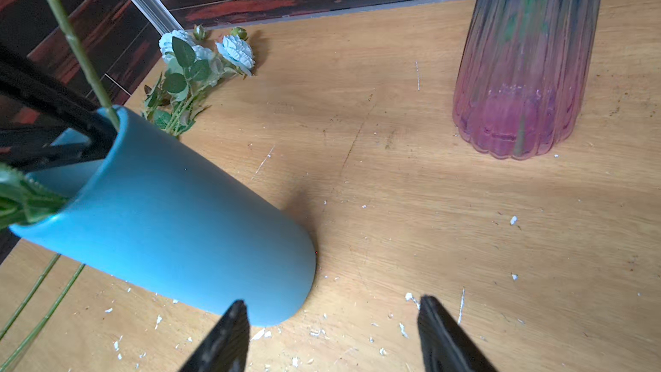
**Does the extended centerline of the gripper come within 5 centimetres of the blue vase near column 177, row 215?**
no

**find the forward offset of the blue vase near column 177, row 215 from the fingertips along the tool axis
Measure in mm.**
61

